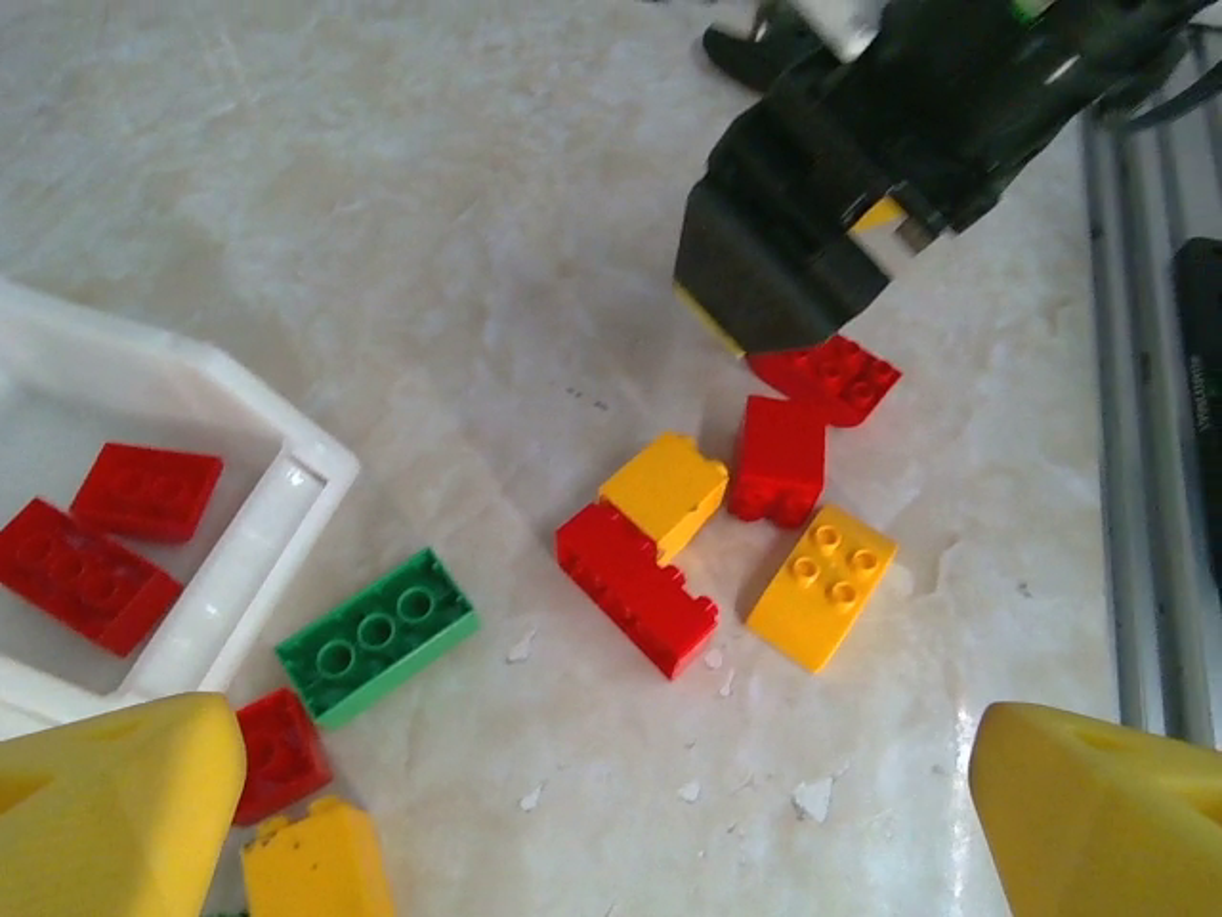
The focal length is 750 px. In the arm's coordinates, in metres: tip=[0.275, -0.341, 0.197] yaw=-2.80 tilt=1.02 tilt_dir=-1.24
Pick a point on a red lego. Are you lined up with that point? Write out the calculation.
Red lego: at (62, 564)
Spot straight below the gripper: (593, 861)
Error right in the image ≈ -0.195 m
Error up in the image ≈ 0.091 m
Image right, in the arm's axes = (cos(yaw), sin(yaw)) = (cos(-2.80), sin(-2.80)) = (-0.942, -0.335)
Image up, in the arm's axes = (-sin(yaw), cos(yaw)) = (0.335, -0.942)
Move = error right × image right + error up × image up = -0.195 × (-0.942, -0.335) + 0.091 × (0.335, -0.942) = (0.214, -0.020) m
Goal = tip + move = (0.275, -0.341) + (0.214, -0.020) = (0.489, -0.361) m
Distance to move = √(0.214² + (-0.020)²) = 0.215 m
Lined up (within 0.02 m)? 0.215 ≥ 0.02, so no
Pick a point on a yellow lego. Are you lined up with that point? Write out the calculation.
Yellow lego: at (808, 610)
Spot straight below the gripper: (593, 861)
Error right in the image ≈ 0.078 m
Error up in the image ≈ 0.081 m
Image right, in the arm's axes = (cos(yaw), sin(yaw)) = (cos(-2.80), sin(-2.80)) = (-0.942, -0.335)
Image up, in the arm's axes = (-sin(yaw), cos(yaw)) = (0.335, -0.942)
Move = error right × image right + error up × image up = 0.078 × (-0.942, -0.335) + 0.081 × (0.335, -0.942) = (-0.046, -0.102) m
Goal = tip + move = (0.275, -0.341) + (-0.046, -0.102) = (0.229, -0.443) m
Distance to move = √((-0.046)² + (-0.102)²) = 0.112 m
Lined up (within 0.02 m)? 0.112 ≥ 0.02, so no
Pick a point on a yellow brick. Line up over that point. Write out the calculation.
Yellow brick: at (312, 868)
Spot straight below the gripper: (593, 861)
Error right in the image ≈ -0.081 m
Error up in the image ≈ -0.005 m
Image right, in the arm's axes = (cos(yaw), sin(yaw)) = (cos(-2.80), sin(-2.80)) = (-0.942, -0.335)
Image up, in the arm's axes = (-sin(yaw), cos(yaw)) = (0.335, -0.942)
Move = error right × image right + error up × image up = -0.081 × (-0.942, -0.335) + (-0.005) × (0.335, -0.942) = (0.075, 0.032) m
Goal = tip + move = (0.275, -0.341) + (0.075, 0.032) = (0.350, -0.309) m
Distance to move = √(0.075² + 0.032²) = 0.082 m
Lined up before the move (within 0.02 m)? 0.082 ≥ 0.02, so no
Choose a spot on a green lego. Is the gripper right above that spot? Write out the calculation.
Green lego: at (401, 621)
Spot straight below the gripper: (593, 861)
Error right in the image ≈ -0.069 m
Error up in the image ≈ 0.074 m
Image right, in the arm's axes = (cos(yaw), sin(yaw)) = (cos(-2.80), sin(-2.80)) = (-0.942, -0.335)
Image up, in the arm's axes = (-sin(yaw), cos(yaw)) = (0.335, -0.942)
Move = error right × image right + error up × image up = -0.069 × (-0.942, -0.335) + 0.074 × (0.335, -0.942) = (0.090, -0.047) m
Goal = tip + move = (0.275, -0.341) + (0.090, -0.047) = (0.365, -0.388) m
Distance to move = √(0.090² + (-0.047)²) = 0.102 m
Lined up (within 0.02 m)? 0.102 ≥ 0.02, so no
